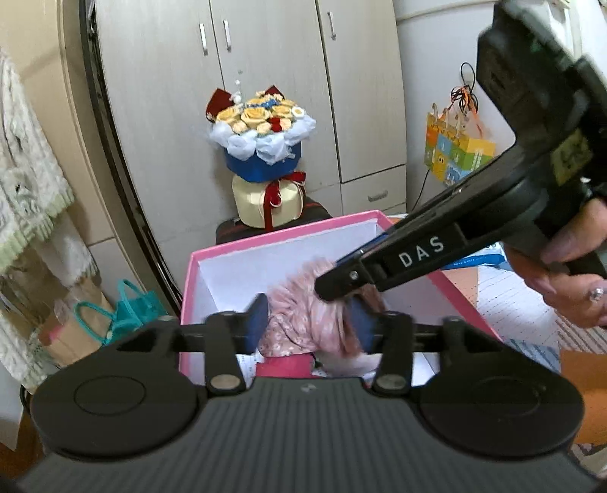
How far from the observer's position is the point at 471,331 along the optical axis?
0.258 ft

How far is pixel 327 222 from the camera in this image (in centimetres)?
28.9

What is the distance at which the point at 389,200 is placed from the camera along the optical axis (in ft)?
3.99

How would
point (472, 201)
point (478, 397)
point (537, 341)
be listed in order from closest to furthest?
point (478, 397) < point (472, 201) < point (537, 341)

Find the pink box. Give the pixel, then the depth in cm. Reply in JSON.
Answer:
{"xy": [281, 235], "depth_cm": 28.4}

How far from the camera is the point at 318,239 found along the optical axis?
29.5 cm

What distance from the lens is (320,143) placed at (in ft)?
3.15

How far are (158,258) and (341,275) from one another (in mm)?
979

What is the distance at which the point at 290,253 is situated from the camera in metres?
0.30

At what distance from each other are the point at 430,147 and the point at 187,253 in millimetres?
927

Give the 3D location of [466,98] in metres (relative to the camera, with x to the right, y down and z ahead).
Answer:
(0.484, -0.410, 0.685)

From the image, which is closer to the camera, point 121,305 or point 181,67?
point 181,67

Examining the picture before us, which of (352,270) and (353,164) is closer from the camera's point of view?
(352,270)

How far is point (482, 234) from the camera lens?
0.269 feet

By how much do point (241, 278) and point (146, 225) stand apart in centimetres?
74.6

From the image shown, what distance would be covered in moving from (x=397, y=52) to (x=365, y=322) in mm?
1150

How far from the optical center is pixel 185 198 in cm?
84.1

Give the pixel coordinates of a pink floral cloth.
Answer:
(299, 315)

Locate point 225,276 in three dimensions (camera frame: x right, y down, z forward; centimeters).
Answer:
(-8.6, 4.5, 29.1)

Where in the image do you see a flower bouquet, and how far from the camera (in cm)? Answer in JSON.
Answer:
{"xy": [262, 125], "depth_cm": 59.8}
